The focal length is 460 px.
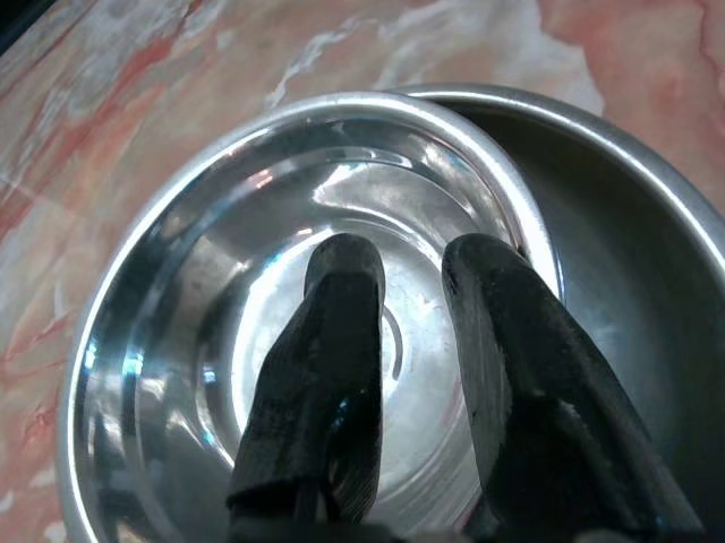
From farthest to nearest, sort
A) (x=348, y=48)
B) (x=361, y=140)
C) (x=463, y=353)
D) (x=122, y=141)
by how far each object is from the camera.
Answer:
1. (x=122, y=141)
2. (x=348, y=48)
3. (x=361, y=140)
4. (x=463, y=353)

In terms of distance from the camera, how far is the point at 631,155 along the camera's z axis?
119 mm

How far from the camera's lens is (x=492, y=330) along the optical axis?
0.224 feet

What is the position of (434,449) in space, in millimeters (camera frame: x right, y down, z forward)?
(21, 55, 132)

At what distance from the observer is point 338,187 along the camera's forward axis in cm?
16.6

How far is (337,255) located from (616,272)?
0.08m

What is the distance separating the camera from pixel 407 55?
0.23 m

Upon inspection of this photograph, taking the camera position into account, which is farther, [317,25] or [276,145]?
[317,25]

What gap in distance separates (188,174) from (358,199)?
0.205ft

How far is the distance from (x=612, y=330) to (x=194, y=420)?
0.14 metres

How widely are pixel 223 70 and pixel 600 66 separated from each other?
0.24 metres

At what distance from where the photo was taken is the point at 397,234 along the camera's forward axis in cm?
16.1

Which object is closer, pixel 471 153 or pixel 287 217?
pixel 471 153

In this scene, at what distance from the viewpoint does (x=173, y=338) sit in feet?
0.56

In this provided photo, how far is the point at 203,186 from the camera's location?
0.550ft

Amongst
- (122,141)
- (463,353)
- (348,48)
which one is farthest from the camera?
(122,141)

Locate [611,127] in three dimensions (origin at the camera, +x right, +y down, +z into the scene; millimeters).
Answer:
(70, -38, 127)

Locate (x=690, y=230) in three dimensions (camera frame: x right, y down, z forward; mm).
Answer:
(79, -8, 108)

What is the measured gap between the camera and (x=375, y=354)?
65 millimetres

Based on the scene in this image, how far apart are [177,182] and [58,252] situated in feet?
0.67

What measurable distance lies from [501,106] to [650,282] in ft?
0.23

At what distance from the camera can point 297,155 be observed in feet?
0.54

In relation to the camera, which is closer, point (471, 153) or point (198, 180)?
point (471, 153)
